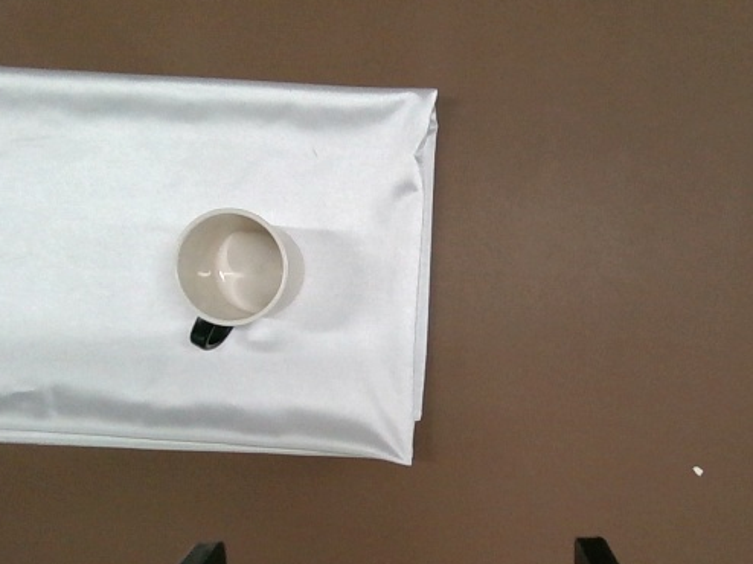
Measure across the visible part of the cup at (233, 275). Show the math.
Real size: about 10.8 cm
Opposite edges: (199, 217), (258, 318)
Apparent size = sqrt((258 - 199)^2 + (318 - 217)^2) = 117 px
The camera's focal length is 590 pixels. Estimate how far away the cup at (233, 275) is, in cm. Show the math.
Distance = focal length * real size / apparent size = 590 * 10.8 / 117 = 54.5 cm
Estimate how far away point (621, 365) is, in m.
0.57
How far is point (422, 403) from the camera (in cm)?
57.3
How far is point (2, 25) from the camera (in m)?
0.54
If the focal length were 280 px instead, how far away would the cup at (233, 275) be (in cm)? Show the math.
Distance = focal length * real size / apparent size = 280 * 10.8 / 117 = 25.8 cm
